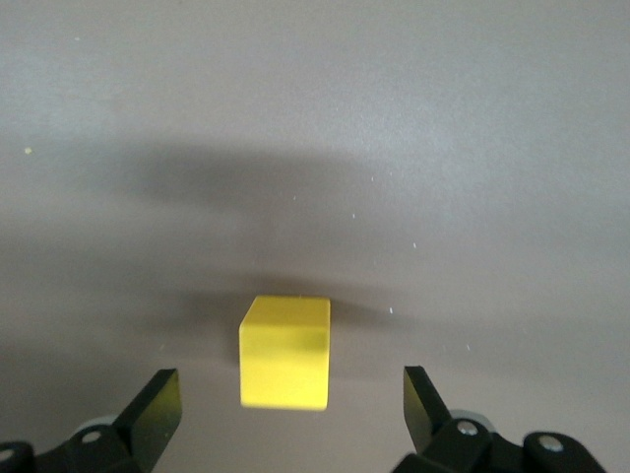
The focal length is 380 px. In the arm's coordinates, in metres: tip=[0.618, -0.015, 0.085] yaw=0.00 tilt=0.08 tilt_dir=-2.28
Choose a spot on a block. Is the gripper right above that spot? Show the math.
Block: at (285, 330)
Spot straight below the gripper: (300, 334)
Offset right in the picture ≈ -0.008 m
Offset up in the picture ≈ 0.002 m
Picture right, in the arm's axes = (cos(yaw), sin(yaw)) = (cos(0.00), sin(0.00)) = (1.000, 0.000)
Picture up, in the arm's axes = (-sin(yaw), cos(yaw)) = (0.000, 1.000)
Move = offset right * picture right + offset up * picture up = -0.008 * (1.000, 0.000) + 0.002 * (0.000, 1.000) = (-0.008, 0.002) m
Target = tip + move = (0.618, -0.015) + (-0.008, 0.002) = (0.610, -0.013) m
Distance to move = sqrt((-0.008)^2 + 0.002^2) = 0.008 m
Lined up (within 0.02 m)? 0.008 < 0.02, so yes
